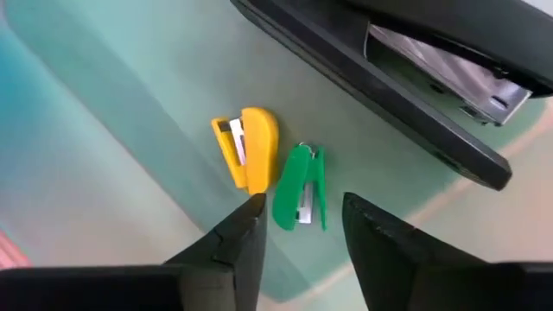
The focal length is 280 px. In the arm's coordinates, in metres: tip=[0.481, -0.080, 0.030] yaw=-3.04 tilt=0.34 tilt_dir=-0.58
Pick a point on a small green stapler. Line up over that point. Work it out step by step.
Small green stapler: pixel (300, 198)
Spot straight below the gripper: (314, 191)
Offset right in the image ~ -0.005 m
Offset up in the image ~ -0.003 m
Image right, in the arm's axes = (cos(yaw), sin(yaw)) = (cos(-3.04), sin(-3.04)) = (-0.995, -0.101)
Image up, in the arm's axes = (-sin(yaw), cos(yaw)) = (0.101, -0.995)
Move = offset right * image right + offset up * image up = -0.005 * (-0.995, -0.101) + (-0.003) * (0.101, -0.995) = (0.005, 0.003) m
Target = tip + move = (0.481, -0.080) + (0.005, 0.003) = (0.486, -0.077) m
Distance to move = sqrt(0.005**2 + 0.003**2) = 0.006 m
Lined up already (within 0.02 m)? 0.006 < 0.02, so yes
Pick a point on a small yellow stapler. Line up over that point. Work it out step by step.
Small yellow stapler: pixel (249, 160)
Spot straight below the gripper: (314, 191)
Offset right in the image ~ -0.029 m
Offset up in the image ~ 0.014 m
Image right, in the arm's axes = (cos(yaw), sin(yaw)) = (cos(-3.04), sin(-3.04)) = (-0.995, -0.101)
Image up, in the arm's axes = (-sin(yaw), cos(yaw)) = (0.101, -0.995)
Move = offset right * image right + offset up * image up = -0.029 * (-0.995, -0.101) + 0.014 * (0.101, -0.995) = (0.030, -0.011) m
Target = tip + move = (0.481, -0.080) + (0.030, -0.011) = (0.511, -0.091) m
Distance to move = sqrt(0.030**2 + (-0.011)**2) = 0.032 m
Lined up already (within 0.02 m)? 0.032 >= 0.02, so no
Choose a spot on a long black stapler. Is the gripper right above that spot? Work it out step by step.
Long black stapler: pixel (415, 104)
Spot straight below the gripper: (314, 191)
Offset right in the image ~ 0.037 m
Offset up in the image ~ 0.037 m
Image right, in the arm's axes = (cos(yaw), sin(yaw)) = (cos(-3.04), sin(-3.04)) = (-0.995, -0.101)
Image up, in the arm's axes = (-sin(yaw), cos(yaw)) = (0.101, -0.995)
Move = offset right * image right + offset up * image up = 0.037 * (-0.995, -0.101) + 0.037 * (0.101, -0.995) = (-0.033, -0.041) m
Target = tip + move = (0.481, -0.080) + (-0.033, -0.041) = (0.448, -0.121) m
Distance to move = sqrt((-0.033)**2 + (-0.041)**2) = 0.053 m
Lined up (within 0.02 m)? 0.053 >= 0.02, so no
